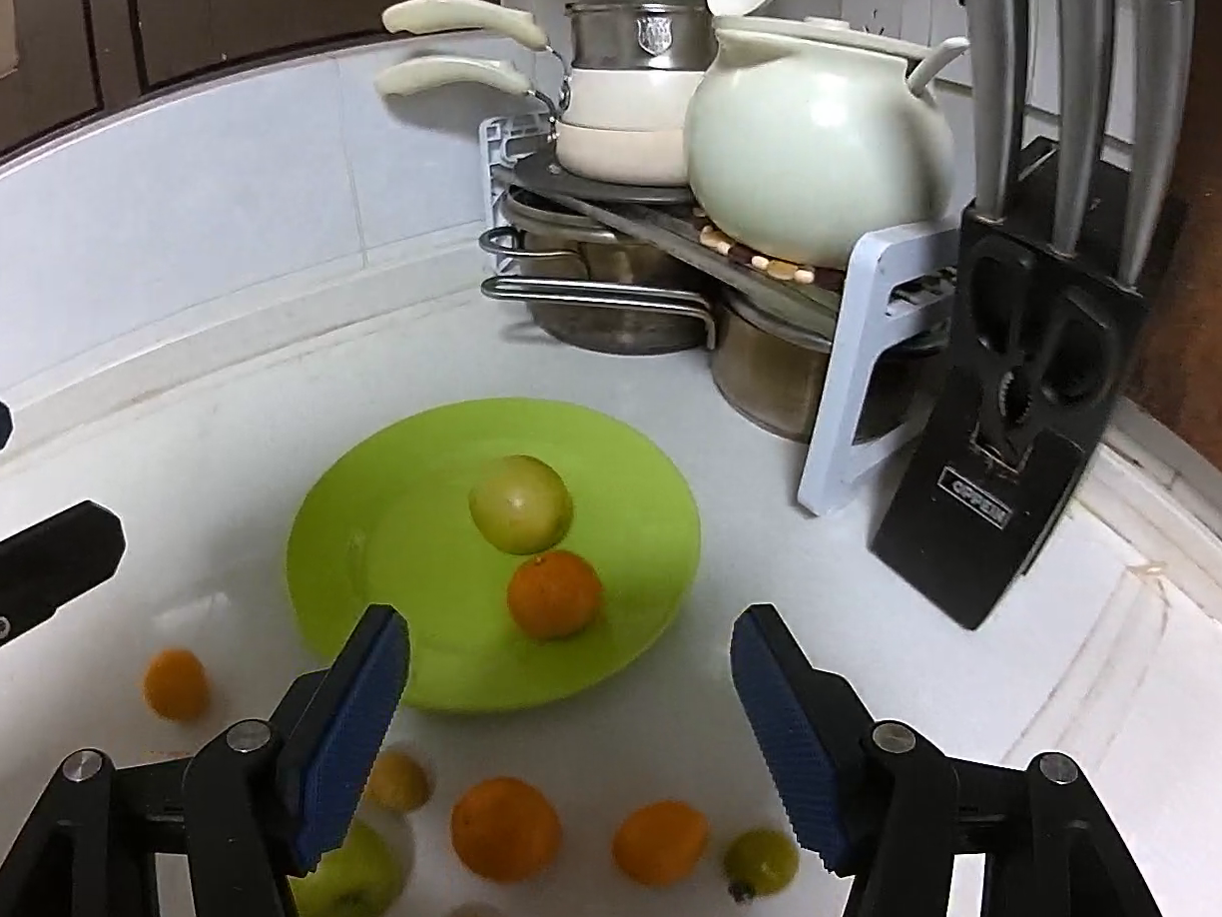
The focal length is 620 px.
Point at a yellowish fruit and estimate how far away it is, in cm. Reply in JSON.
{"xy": [519, 501], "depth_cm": 29.5}
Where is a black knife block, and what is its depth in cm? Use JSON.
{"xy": [968, 519], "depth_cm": 25.3}
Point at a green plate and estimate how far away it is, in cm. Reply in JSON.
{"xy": [386, 528], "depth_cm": 33.4}
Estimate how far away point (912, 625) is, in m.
0.275
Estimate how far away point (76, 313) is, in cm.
40.2
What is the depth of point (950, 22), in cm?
28.9
